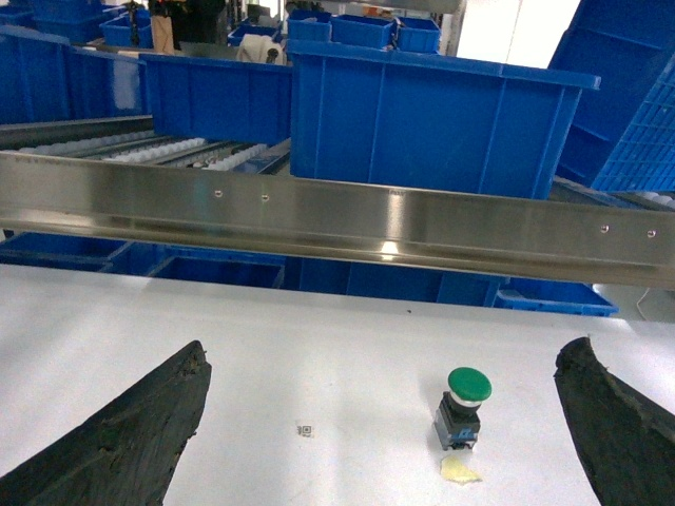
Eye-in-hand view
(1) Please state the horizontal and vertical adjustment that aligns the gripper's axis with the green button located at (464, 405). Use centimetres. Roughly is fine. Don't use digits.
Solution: Right by nine centimetres, down by twenty-two centimetres.
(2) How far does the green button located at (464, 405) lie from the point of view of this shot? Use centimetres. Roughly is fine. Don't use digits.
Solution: Thirty-seven centimetres.
